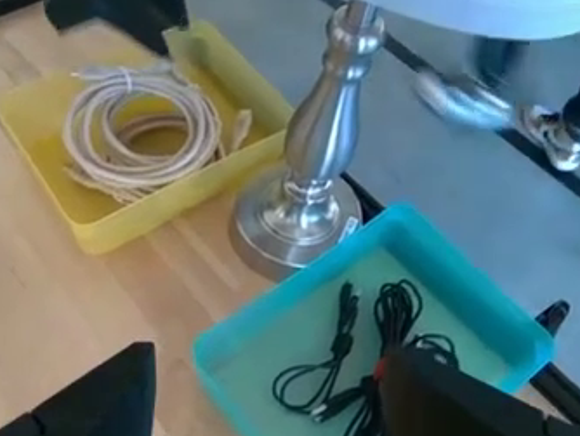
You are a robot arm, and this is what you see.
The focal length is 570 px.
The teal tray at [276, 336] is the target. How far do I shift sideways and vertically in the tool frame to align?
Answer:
Move 3.9 centimeters right and 18.2 centimeters down.
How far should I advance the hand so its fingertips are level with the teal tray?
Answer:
Approximately 37.1 centimeters.
